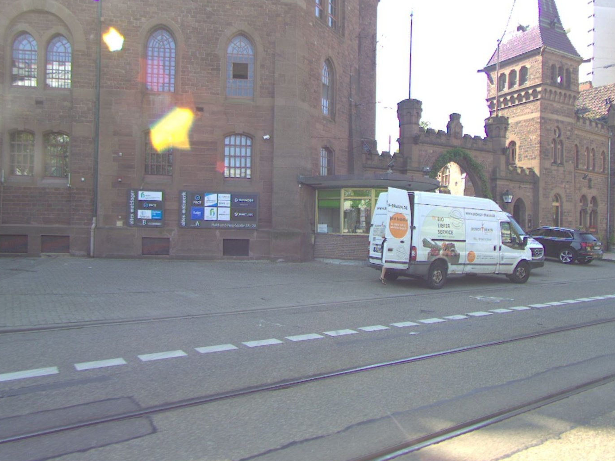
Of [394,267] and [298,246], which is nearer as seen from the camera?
[394,267]

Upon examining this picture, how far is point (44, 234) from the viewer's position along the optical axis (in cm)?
1523

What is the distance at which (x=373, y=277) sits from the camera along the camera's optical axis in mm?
13207

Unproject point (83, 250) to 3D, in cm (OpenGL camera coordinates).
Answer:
(-827, -69, -1553)

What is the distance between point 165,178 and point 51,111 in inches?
188

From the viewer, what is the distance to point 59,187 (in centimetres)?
1545

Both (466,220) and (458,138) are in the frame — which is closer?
(466,220)

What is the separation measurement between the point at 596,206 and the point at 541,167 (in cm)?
781

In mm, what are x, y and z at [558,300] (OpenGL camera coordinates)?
(5459, -1456, -10233)

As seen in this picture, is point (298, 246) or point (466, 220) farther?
point (298, 246)

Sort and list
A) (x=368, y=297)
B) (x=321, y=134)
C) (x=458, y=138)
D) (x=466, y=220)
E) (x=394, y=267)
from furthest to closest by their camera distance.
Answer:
(x=458, y=138) > (x=321, y=134) > (x=466, y=220) > (x=394, y=267) > (x=368, y=297)

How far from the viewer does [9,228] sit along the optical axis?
1491 centimetres

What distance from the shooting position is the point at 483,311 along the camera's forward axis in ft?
28.1

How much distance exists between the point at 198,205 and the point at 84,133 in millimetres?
4900

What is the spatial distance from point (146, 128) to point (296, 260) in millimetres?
7406

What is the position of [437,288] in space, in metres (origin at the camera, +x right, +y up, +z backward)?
(3.33, -1.46, -11.83)

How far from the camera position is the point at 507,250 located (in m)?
14.3

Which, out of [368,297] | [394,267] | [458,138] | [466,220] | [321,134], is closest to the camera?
[368,297]

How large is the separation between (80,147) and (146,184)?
9.01 ft

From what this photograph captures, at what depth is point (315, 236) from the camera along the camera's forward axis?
17361 mm

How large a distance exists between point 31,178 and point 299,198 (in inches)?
390

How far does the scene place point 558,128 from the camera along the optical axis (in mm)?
29106

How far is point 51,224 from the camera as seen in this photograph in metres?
15.2
